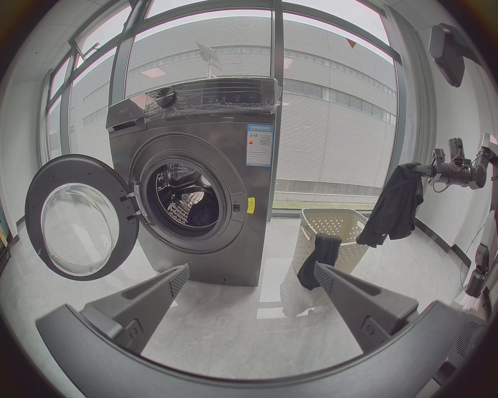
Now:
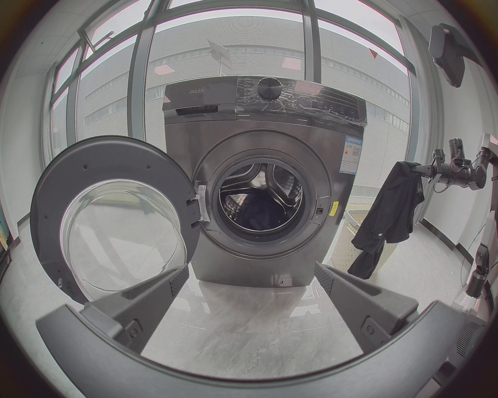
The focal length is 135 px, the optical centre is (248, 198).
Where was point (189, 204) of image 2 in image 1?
[122, 201]
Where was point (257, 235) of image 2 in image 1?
[192, 230]
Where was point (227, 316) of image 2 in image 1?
[171, 305]
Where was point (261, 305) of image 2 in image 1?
[203, 300]
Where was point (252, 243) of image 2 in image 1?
[183, 237]
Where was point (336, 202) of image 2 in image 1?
[251, 198]
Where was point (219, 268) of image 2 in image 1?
[166, 260]
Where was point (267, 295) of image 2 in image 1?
[213, 291]
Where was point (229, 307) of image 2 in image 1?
[175, 298]
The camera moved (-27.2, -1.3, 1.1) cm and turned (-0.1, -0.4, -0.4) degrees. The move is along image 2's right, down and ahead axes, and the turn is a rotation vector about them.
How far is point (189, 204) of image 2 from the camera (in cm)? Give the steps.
In image 1: (122, 201)
Lens distortion: too large to triangulate
Estimated depth ≈ 35.9 cm
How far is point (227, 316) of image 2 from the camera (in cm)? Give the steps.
In image 1: (171, 305)
Lens distortion: too large to triangulate
Estimated depth ≈ 46.8 cm
